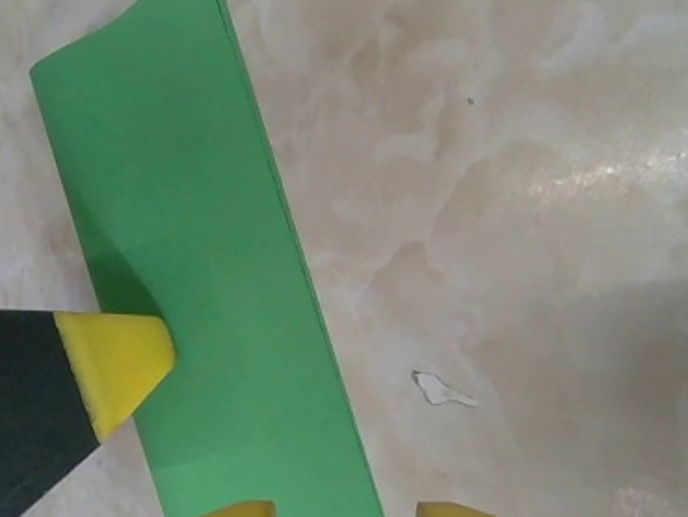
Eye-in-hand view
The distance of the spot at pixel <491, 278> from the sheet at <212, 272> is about 10 cm.
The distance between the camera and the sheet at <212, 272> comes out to 21 cm.
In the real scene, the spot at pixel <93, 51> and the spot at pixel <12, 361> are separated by 11 cm, point to point.
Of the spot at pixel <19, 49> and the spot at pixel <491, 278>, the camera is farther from the spot at pixel <19, 49>.
